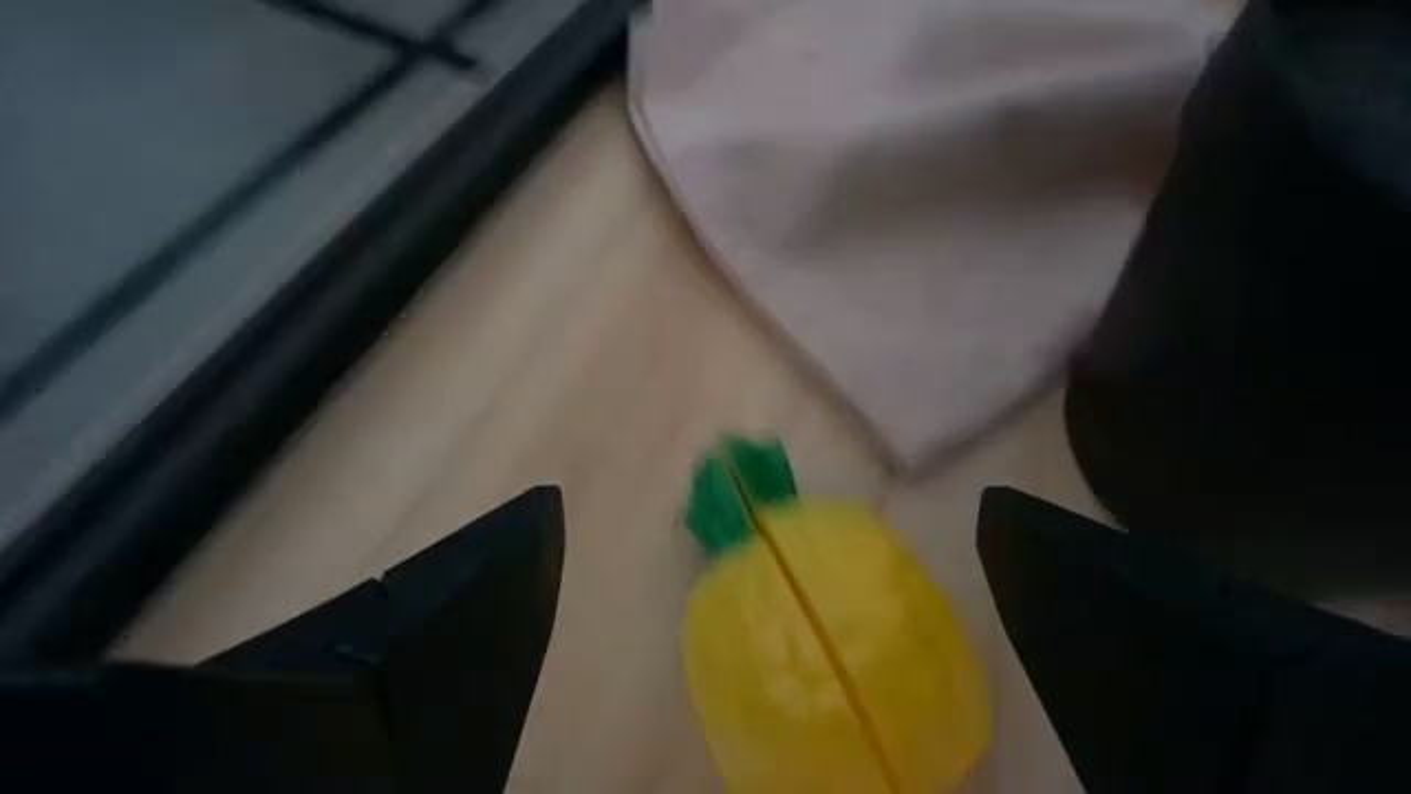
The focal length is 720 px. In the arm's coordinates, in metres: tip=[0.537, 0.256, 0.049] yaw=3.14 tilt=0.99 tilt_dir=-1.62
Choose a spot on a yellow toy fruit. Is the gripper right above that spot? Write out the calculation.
Yellow toy fruit: pixel (834, 647)
Where the gripper would land: (769, 552)
Gap right in the picture ≈ 0.009 m
Gap up in the picture ≈ -0.016 m
Picture right, in the arm's axes = (cos(yaw), sin(yaw)) = (cos(3.14), sin(3.14)) = (-1.000, 0.002)
Picture up, in the arm's axes = (-sin(yaw), cos(yaw)) = (-0.002, -1.000)
Move = gap right × picture right + gap up × picture up = 0.009 × (-1.000, 0.002) + (-0.016) × (-0.002, -1.000) = (-0.009, 0.016) m
New position = tip + move = (0.537, 0.256) + (-0.009, 0.016) = (0.528, 0.272) m
Distance to move = √((-0.009)² + 0.016²) = 0.018 m
Lined up (within 0.02 m)? 0.018 < 0.02, so yes
